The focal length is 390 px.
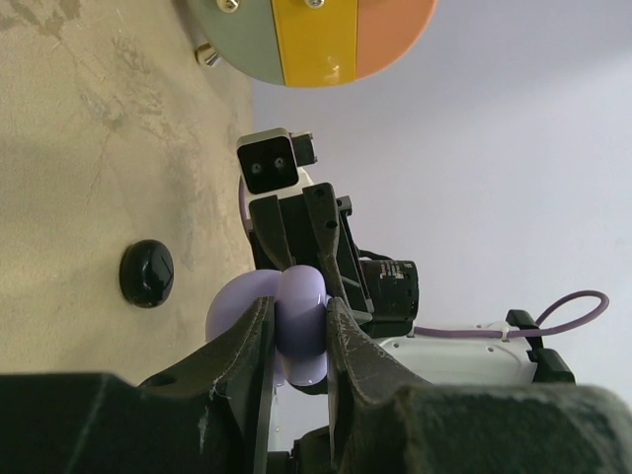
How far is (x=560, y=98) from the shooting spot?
29.66 inches

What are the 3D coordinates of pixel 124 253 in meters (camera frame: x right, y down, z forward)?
(-0.135, 0.009, 0.264)

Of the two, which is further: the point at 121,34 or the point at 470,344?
the point at 470,344

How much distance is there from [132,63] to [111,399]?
0.31 meters

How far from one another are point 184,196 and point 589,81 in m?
0.81

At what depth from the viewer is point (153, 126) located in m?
0.31

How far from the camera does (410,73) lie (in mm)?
733

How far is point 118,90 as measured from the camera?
0.860 ft

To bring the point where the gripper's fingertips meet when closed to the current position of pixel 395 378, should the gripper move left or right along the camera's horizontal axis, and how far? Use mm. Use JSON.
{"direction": "right", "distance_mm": 23}

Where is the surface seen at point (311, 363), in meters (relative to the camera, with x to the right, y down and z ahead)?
(-0.004, 0.046, 0.142)

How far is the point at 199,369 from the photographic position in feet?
0.26

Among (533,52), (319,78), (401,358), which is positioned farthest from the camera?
(533,52)

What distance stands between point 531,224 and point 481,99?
271 millimetres

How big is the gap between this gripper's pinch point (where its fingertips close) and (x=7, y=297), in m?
0.13

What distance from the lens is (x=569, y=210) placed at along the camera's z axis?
2.548 feet

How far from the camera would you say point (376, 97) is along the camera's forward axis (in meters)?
0.73

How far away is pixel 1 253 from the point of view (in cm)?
16.6

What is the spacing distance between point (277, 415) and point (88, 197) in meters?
0.68

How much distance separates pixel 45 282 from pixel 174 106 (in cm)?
22.2

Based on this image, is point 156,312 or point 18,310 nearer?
point 18,310

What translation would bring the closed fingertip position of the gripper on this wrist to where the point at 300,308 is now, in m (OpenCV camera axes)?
(0.001, 0.000, -0.009)

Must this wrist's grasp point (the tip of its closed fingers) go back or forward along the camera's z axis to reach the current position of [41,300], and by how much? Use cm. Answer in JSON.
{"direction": "forward", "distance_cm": 4.0}

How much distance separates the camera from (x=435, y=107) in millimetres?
740

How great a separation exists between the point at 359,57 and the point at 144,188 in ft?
0.85

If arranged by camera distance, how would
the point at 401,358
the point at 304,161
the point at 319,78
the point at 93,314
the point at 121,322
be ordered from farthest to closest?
the point at 319,78
the point at 401,358
the point at 304,161
the point at 121,322
the point at 93,314

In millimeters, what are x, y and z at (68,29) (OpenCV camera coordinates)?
(-143, -119, 215)

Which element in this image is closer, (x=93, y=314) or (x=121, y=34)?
(x=93, y=314)
